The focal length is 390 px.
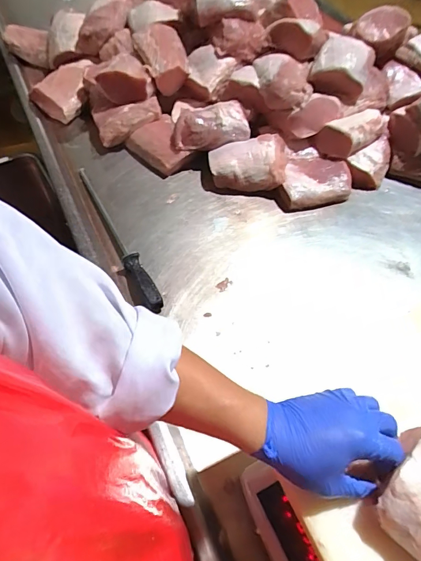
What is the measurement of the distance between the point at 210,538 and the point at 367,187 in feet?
2.493

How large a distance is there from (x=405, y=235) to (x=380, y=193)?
0.413ft

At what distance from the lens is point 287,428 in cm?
35.6

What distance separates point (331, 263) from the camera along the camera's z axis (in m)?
0.777

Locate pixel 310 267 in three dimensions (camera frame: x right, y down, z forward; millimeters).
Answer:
(198, -26, 770)

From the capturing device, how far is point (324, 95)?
0.869m

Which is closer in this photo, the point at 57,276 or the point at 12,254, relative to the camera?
the point at 12,254

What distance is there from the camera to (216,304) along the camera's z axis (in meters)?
0.714

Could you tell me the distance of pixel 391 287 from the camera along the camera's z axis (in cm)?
74.4

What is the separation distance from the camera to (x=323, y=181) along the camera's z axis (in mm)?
849

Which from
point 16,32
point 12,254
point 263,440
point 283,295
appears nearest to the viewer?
point 12,254

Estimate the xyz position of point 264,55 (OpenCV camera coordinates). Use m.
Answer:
(0.128, -0.534, 0.922)

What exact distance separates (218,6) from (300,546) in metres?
1.051

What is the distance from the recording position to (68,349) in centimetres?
30.3

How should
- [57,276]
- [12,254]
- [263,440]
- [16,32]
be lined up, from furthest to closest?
1. [16,32]
2. [263,440]
3. [57,276]
4. [12,254]

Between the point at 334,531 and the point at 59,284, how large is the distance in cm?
33.6

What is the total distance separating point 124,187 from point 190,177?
151 mm

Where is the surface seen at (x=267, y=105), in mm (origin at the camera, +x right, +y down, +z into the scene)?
(130, -399, 883)

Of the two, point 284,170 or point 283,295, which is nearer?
point 283,295

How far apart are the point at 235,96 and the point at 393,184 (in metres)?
0.424

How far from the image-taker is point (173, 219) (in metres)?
0.819

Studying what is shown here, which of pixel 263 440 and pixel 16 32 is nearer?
pixel 263 440

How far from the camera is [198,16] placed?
0.906 meters
